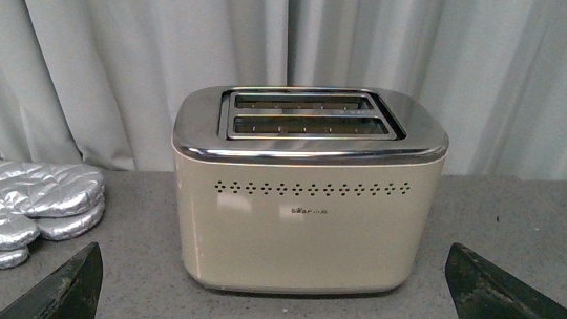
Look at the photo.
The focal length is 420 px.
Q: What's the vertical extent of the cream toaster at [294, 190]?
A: 18.1 cm
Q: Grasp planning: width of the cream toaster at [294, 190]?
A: 23.0 cm
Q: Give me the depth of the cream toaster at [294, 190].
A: 35.6 cm
